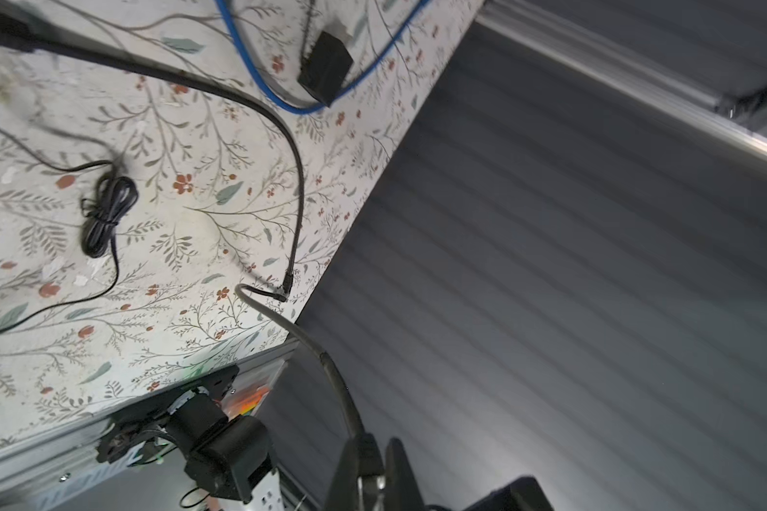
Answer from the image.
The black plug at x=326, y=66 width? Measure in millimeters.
38 mm

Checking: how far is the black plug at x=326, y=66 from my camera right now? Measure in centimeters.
30.4 cm

